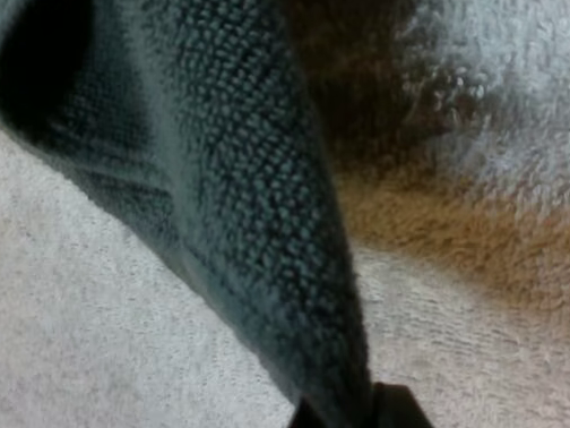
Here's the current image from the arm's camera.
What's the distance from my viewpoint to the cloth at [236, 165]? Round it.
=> 12 centimeters
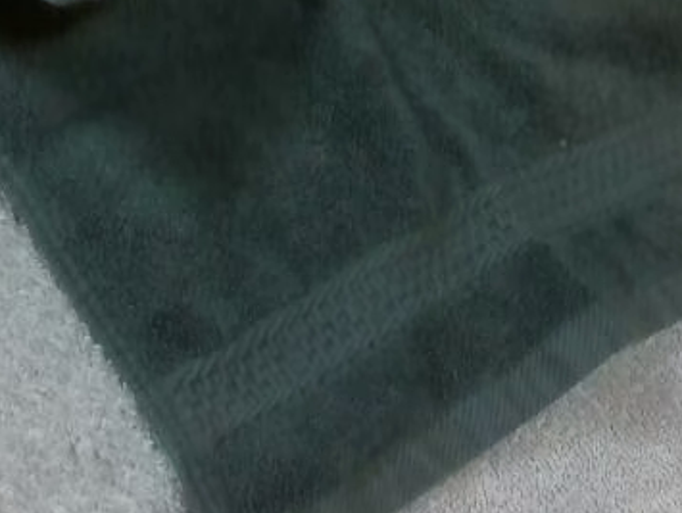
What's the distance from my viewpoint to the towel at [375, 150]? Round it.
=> 36 centimeters
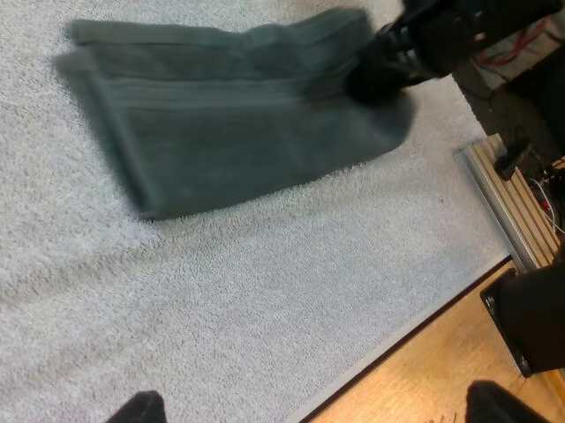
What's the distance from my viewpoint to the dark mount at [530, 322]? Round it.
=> 47 centimeters
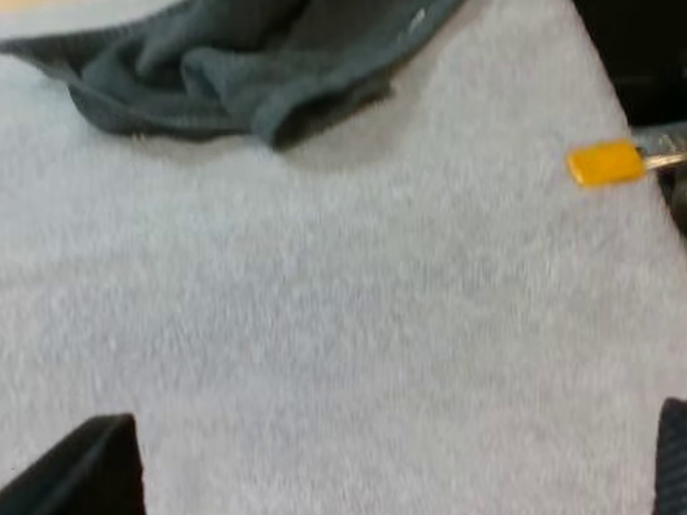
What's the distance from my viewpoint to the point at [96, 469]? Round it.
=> 10 centimeters
